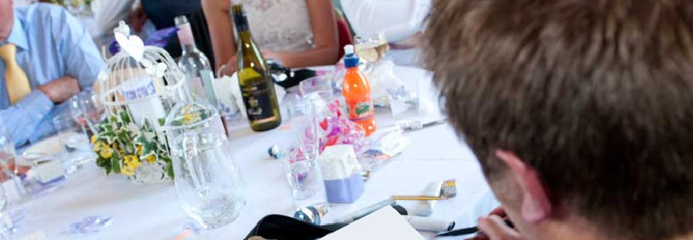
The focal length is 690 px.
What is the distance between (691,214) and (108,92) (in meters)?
1.42

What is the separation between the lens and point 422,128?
5.61 ft

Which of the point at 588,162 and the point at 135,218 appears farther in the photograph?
the point at 135,218

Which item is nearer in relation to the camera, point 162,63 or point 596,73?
point 596,73

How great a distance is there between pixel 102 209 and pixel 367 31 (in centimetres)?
153

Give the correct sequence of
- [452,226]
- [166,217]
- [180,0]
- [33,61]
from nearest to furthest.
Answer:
[452,226], [166,217], [33,61], [180,0]

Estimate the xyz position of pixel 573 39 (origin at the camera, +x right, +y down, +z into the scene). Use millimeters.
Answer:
(193, -69, 605)

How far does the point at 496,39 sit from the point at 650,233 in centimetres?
24

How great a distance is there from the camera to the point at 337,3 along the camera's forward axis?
6915 mm

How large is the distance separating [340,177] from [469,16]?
30.4 inches

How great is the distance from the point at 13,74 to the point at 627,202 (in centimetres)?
252

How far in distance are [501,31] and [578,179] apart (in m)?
0.16

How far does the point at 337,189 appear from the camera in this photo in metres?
1.40

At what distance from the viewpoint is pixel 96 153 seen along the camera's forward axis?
1810 millimetres

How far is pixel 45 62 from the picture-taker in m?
2.74

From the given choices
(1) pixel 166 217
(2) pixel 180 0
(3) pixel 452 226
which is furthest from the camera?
(2) pixel 180 0

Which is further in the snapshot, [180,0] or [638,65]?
[180,0]

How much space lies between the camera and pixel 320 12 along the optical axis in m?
2.83

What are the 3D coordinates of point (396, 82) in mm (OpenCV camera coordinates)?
(132, -101, 1873)

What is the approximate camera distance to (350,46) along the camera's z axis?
1734 mm

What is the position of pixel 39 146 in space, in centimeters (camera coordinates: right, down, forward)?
(-98, 8, 215)

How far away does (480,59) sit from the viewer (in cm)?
65

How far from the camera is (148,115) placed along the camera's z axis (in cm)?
165
